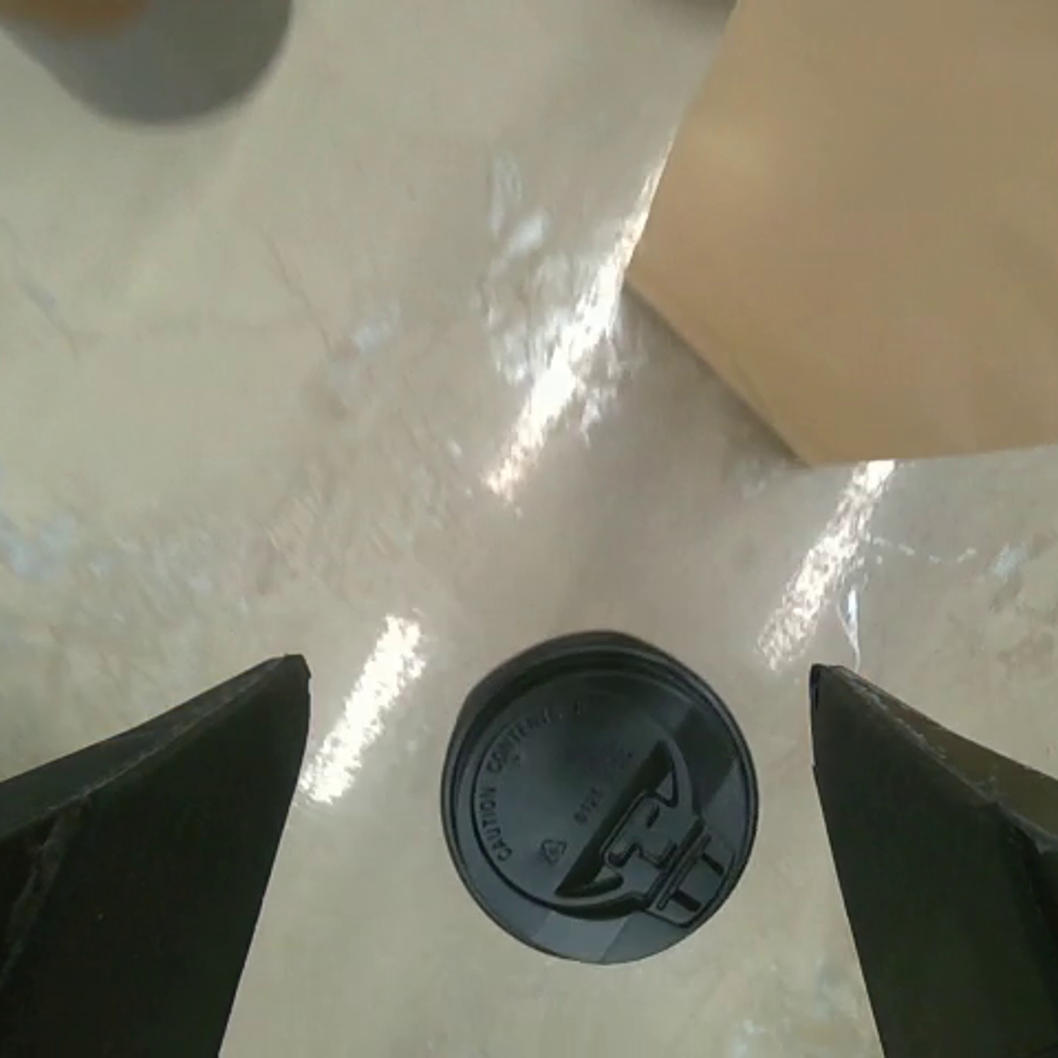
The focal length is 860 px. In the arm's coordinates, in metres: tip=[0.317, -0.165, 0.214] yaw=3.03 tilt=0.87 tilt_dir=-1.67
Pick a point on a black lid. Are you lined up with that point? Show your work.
Black lid: at (600, 799)
Where the gripper would land if lowered straight down: (571, 635)
Gap right in the image ≈ 0.008 m
Gap up in the image ≈ -0.043 m
Image right, in the arm's axes = (cos(yaw), sin(yaw)) = (cos(3.03), sin(3.03)) = (-0.994, 0.111)
Image up, in the arm's axes = (-sin(yaw), cos(yaw)) = (-0.111, -0.994)
Move = gap right * image right + gap up * image up = 0.008 * (-0.994, 0.111) + (-0.043) * (-0.111, -0.994) = (-0.003, 0.044) m
Goal = tip + move = (0.317, -0.165) + (-0.003, 0.044) = (0.314, -0.121) m
Length of the move = sqrt((-0.003)^2 + 0.044^2) = 0.044 m
Lined up (within 0.02 m)? 0.044 >= 0.02, so no
